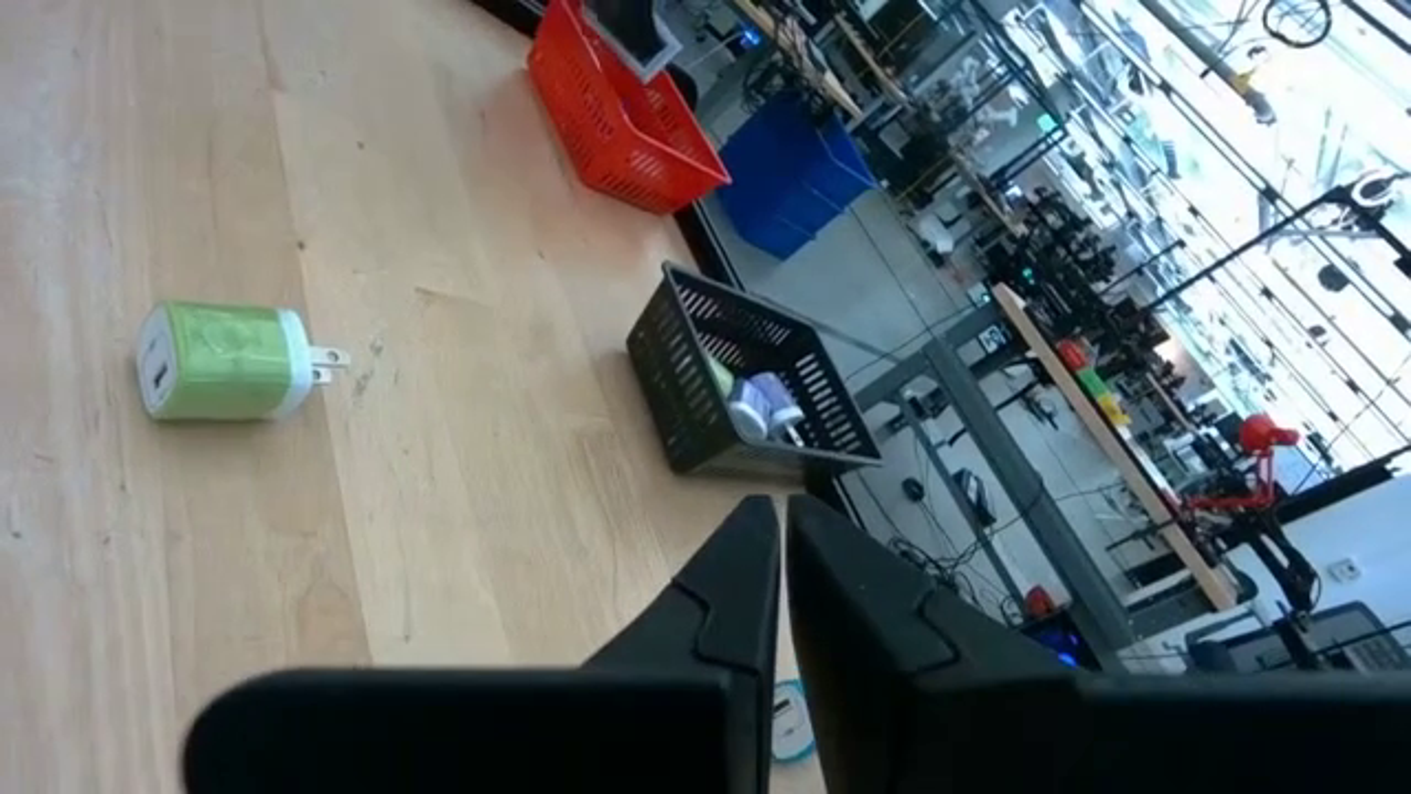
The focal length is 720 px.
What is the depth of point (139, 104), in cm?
25.2
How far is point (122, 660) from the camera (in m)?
0.163
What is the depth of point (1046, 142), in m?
3.989
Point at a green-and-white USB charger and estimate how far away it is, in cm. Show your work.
Location: (232, 365)
Edge pixels: (240, 420), (244, 308)
Size in the image = sqrt((244 - 240)^2 + (420 - 308)^2) = 112 px
Real size ≈ 3.2 cm
Distance = focal length * real size / size in the image = 720 * 3.2 / 112 = 20.6 cm
